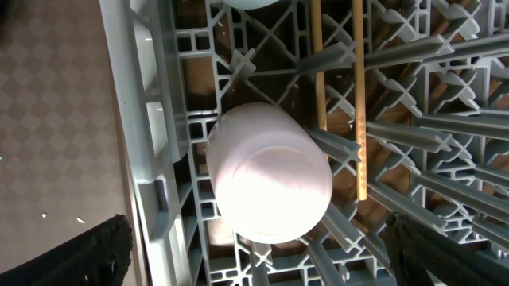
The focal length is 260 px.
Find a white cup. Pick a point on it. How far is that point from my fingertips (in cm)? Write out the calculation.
Where the fingertips would meet: at (251, 236), depth ≈ 9.5 cm
White cup: at (269, 169), depth ≈ 11.7 cm
Forward = object depth − fingertip depth = 11.7 − 9.5 = 2.2 cm
Right of the fingertips ≈ 0.8 cm
Down from the fingertips ≈ -2.2 cm
Distance = √(forward² + right² + down²) = √(2.2² + 0.8² + (-2.2)²) = 3.2 cm
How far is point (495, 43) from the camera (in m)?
0.153
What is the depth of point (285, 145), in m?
0.117
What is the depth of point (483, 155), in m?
0.228
